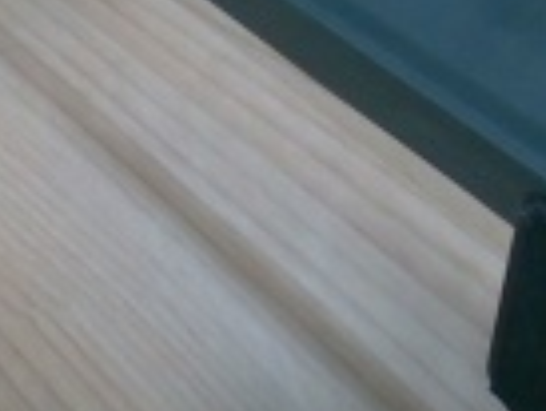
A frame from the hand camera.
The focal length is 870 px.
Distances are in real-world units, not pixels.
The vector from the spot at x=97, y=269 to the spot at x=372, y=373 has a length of 46 mm.
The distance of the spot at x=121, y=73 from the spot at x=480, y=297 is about 75 mm.
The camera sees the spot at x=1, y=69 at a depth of 164 mm.
